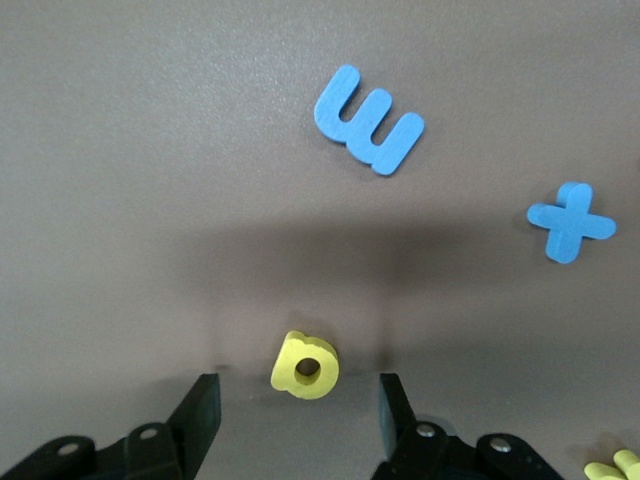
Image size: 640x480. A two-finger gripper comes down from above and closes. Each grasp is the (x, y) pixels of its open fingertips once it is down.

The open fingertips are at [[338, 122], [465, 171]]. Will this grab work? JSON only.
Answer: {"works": false, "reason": "finger_hits_object"}

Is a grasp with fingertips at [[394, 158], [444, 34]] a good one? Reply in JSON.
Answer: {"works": false, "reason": "finger_hits_object"}

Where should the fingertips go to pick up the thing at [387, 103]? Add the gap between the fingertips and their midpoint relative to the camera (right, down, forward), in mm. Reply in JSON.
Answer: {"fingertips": [[327, 176], [403, 68]], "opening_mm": 46, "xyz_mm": [15, -44, 140]}

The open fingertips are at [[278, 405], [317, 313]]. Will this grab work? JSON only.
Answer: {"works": true}

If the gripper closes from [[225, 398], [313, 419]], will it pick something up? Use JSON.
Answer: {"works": false, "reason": "misses"}

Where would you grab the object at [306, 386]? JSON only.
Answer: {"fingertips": [[248, 359], [364, 369]]}

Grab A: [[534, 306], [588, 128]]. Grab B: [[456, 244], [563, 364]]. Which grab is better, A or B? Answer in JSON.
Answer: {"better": "A", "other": "misses"}

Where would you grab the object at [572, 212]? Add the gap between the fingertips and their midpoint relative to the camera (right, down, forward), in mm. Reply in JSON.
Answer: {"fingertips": [[511, 267], [621, 178]], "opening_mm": 51, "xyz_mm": [92, -8, 146]}

